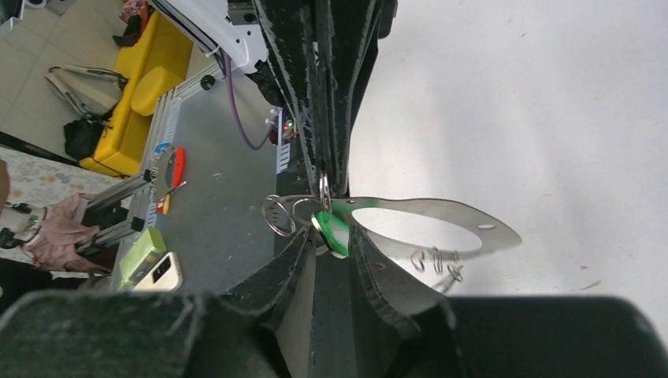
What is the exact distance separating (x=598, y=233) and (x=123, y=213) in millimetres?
913

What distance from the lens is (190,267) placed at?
0.606m

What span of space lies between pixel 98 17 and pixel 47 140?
1.182 meters

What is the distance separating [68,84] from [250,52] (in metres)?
2.491

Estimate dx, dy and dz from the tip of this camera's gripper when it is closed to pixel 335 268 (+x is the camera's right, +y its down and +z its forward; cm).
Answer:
(0.4, 8.3, 29.9)

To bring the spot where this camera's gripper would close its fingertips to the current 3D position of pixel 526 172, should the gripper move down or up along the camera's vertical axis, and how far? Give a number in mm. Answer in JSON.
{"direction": "up", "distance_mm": 40}

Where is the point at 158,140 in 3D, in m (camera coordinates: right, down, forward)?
(-0.456, -0.134, 0.878)

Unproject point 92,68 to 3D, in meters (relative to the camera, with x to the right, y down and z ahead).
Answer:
(-1.683, -0.858, 2.343)

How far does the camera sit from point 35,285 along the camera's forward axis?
903mm

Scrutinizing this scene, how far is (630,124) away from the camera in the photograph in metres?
0.338

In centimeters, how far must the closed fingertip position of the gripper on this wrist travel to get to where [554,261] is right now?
28.1

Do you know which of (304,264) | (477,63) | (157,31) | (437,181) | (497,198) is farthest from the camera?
(157,31)

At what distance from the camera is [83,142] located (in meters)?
2.204

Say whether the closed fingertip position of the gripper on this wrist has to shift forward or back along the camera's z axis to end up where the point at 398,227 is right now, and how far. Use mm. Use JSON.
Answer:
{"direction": "forward", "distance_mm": 274}

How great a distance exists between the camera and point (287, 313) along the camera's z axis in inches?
2.69

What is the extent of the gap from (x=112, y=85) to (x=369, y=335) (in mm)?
2917

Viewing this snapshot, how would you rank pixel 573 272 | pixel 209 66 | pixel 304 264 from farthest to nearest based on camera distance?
pixel 209 66
pixel 573 272
pixel 304 264

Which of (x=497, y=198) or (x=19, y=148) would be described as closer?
(x=497, y=198)

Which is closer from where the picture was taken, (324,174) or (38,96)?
(324,174)

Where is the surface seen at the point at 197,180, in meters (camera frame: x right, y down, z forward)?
(-0.285, -0.024, 0.706)

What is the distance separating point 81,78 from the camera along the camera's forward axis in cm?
230.6

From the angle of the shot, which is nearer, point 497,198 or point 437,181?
point 497,198

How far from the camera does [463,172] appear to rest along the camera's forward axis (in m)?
0.410

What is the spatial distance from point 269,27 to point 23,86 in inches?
112.99

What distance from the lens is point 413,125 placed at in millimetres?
476

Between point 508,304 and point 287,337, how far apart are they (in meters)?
0.048

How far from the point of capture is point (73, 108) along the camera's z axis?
7.437 feet
